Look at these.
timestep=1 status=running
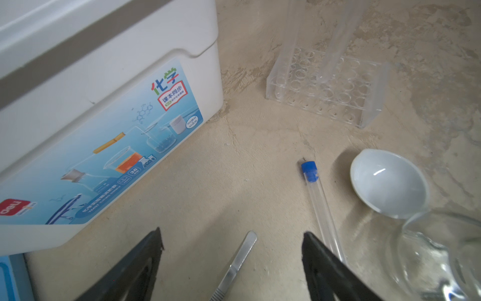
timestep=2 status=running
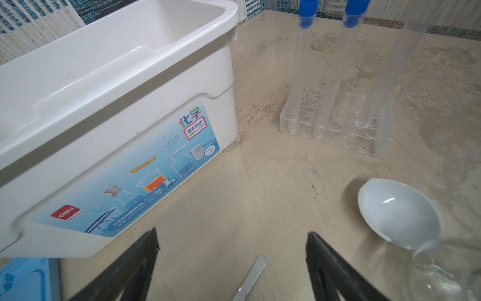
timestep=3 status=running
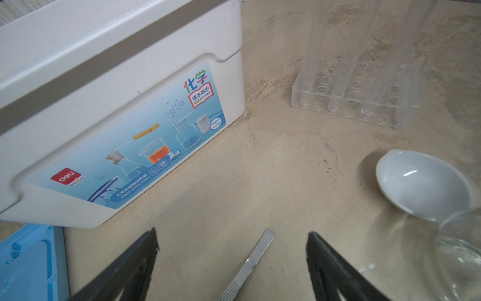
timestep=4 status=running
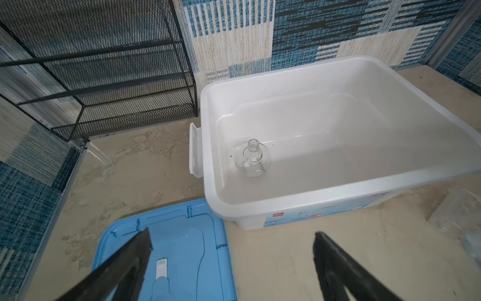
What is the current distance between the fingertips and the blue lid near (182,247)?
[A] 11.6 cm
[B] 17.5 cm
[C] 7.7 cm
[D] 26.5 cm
D
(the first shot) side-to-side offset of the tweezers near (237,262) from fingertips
Right: 0.8 cm.
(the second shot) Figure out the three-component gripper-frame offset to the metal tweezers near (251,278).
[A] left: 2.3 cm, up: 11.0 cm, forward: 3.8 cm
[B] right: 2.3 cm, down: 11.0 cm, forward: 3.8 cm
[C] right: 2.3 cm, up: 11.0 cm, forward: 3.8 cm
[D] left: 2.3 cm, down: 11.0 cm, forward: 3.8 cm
B
